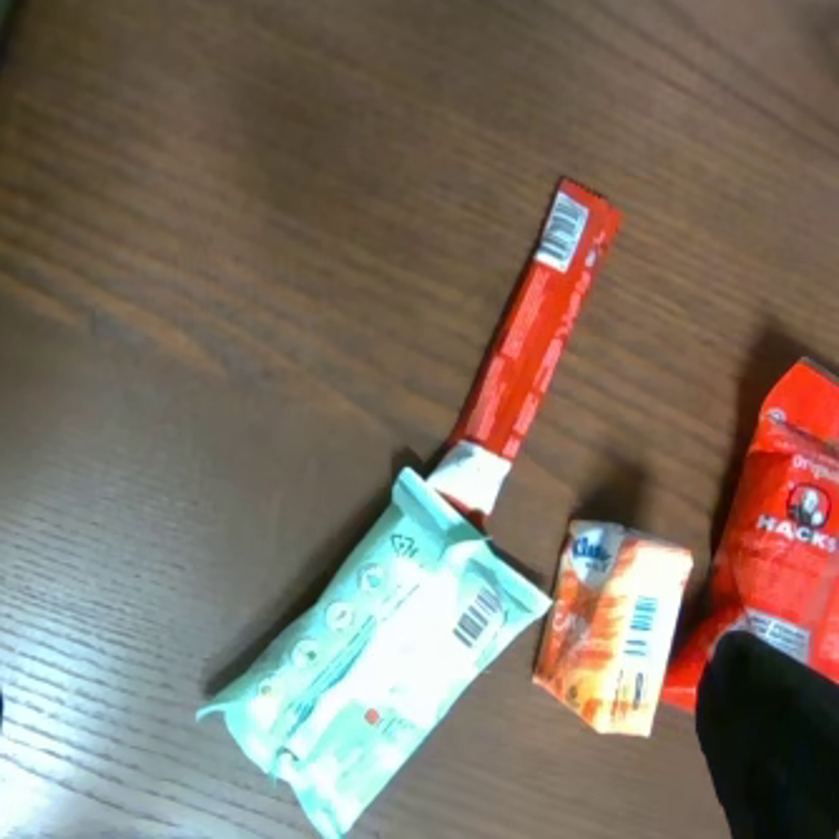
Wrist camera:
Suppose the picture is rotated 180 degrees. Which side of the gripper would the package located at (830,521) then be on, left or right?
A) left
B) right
A
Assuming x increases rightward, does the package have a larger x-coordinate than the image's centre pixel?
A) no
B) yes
B
